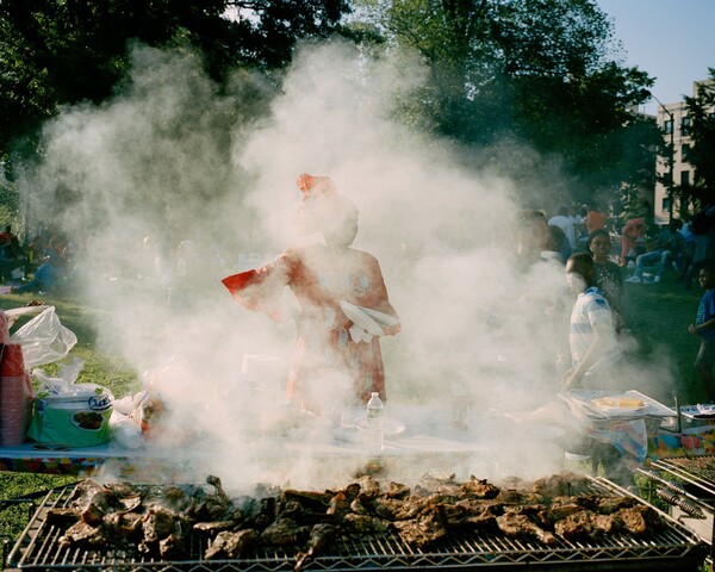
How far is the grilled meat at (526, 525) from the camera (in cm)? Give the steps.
Edges: (496, 524), (556, 537)
Real size ≈ 22.2 cm
Apparent size = √((556 − 496)² + (537 − 524)²) = 61 px
Focal length ≈ 640 px
Depth = focal length × real size ÷ apparent size = 640 × 22.2 ÷ 61 = 232.9 cm
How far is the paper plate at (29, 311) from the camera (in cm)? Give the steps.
Edges: (4, 312), (48, 307)
Real size ≈ 27.4 cm
Apparent size = √((48 − 4)² + (312 − 307)²) = 44 px
Depth = focal length × real size ÷ apparent size = 640 × 27.4 ÷ 44 = 398.5 cm
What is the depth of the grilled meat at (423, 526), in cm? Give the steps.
Edges: (400, 538), (444, 518)
Real size ≈ 17.5 cm
Apparent size = √((444 − 400)² + (538 − 518)²) = 48 px
Depth = focal length × real size ÷ apparent size = 640 × 17.5 ÷ 48 = 233.3 cm
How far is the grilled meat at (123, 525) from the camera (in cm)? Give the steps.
Edges: (103, 521), (142, 521)
Real size ≈ 14.0 cm
Apparent size = 142 − 103 = 39 px
Depth = focal length × real size ÷ apparent size = 640 × 14.0 ÷ 39 = 229.7 cm
